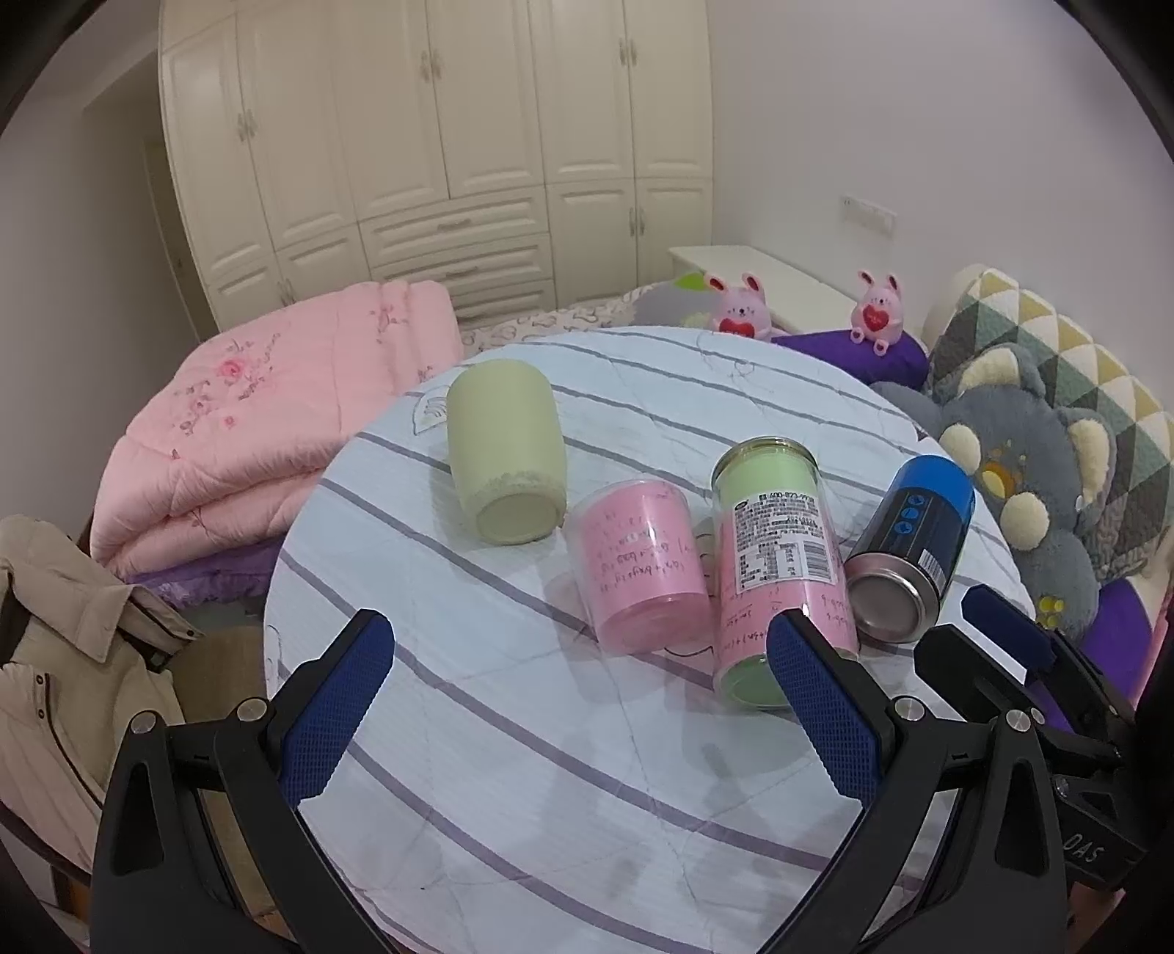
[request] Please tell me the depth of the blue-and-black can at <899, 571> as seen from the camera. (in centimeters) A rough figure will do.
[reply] About 18 centimeters.
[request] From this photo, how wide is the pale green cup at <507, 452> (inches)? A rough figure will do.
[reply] My estimate is 3 inches.
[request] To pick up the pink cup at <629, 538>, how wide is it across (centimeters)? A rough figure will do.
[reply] I'd put it at 6 centimeters.
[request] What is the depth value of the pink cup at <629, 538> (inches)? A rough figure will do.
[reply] That's 8 inches.
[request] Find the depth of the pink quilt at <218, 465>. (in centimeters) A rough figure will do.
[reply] Close to 63 centimeters.
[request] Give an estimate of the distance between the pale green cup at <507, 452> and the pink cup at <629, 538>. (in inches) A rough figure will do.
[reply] About 4 inches, straight-line.
